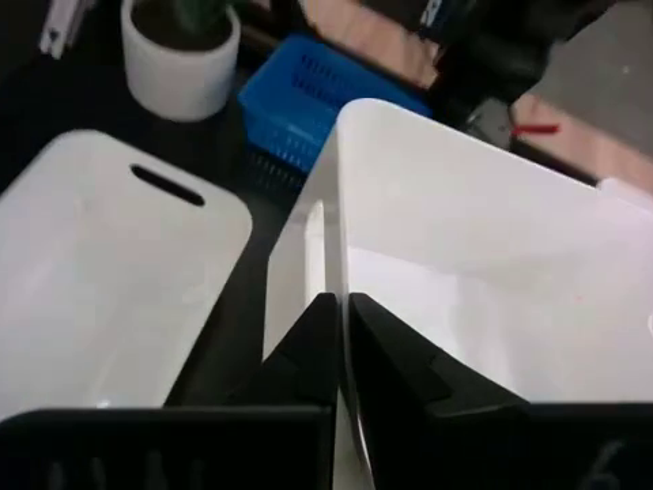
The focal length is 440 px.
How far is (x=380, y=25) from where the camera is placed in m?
0.556

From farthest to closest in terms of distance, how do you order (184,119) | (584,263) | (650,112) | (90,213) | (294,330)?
(650,112) > (184,119) > (90,213) > (584,263) > (294,330)

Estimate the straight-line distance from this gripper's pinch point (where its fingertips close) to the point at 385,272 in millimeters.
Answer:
109

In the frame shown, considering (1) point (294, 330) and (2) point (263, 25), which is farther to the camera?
(2) point (263, 25)

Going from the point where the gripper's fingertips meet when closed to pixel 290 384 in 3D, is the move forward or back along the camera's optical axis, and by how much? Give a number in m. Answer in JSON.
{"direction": "back", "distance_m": 0.046}

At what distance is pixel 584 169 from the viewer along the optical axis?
550mm

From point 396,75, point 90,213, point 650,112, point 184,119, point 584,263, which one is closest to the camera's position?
point 584,263

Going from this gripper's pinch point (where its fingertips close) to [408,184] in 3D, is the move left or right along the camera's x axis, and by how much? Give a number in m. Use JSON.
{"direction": "right", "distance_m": 0.029}

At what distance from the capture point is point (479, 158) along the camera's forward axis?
0.186 meters

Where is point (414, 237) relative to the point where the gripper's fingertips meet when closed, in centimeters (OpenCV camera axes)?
(3.6, -2.2, 10.6)

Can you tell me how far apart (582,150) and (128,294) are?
55.5cm

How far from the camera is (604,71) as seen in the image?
227.3 cm

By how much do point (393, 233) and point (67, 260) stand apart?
0.811 ft

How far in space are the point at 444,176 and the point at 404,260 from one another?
0.168 ft

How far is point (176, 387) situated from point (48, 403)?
0.080m

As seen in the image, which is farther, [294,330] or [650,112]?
[650,112]

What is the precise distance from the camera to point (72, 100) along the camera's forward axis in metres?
0.386

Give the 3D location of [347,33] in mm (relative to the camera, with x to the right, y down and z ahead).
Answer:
(25, -252, 528)

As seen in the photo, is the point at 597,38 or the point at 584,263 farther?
the point at 597,38

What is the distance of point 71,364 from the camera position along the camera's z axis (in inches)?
11.53

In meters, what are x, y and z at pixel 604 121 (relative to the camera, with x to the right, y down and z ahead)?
(1.279, -0.566, 2.076)

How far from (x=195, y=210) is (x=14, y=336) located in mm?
148

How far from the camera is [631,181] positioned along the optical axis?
0.575m

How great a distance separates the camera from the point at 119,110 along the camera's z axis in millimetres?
395

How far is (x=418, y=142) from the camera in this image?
0.179m

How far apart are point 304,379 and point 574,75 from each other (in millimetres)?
2574

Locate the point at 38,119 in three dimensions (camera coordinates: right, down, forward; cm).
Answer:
(-24.6, -10.7, 36.7)
